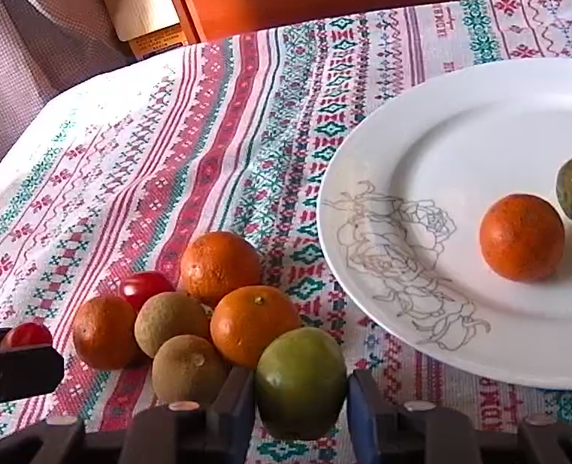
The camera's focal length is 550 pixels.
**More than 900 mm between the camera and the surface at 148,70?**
No

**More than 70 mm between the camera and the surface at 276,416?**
Yes

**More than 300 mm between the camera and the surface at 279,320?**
No

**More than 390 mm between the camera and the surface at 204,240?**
No

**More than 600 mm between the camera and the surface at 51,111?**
No

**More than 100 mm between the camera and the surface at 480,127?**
Yes

